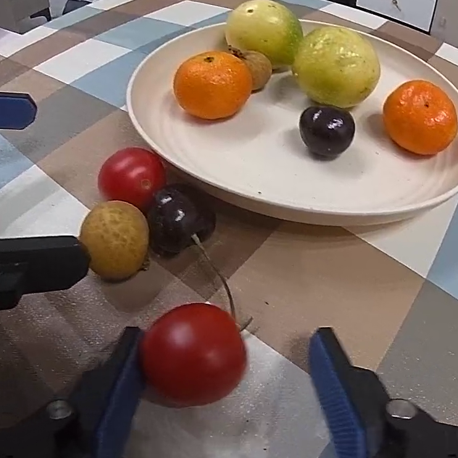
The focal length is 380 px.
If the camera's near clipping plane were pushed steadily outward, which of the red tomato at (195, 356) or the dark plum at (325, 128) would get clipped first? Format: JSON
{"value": "the red tomato"}
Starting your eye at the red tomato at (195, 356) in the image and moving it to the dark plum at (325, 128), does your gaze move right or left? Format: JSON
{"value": "right"}
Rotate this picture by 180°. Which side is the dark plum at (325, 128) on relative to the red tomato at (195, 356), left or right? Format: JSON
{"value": "left"}
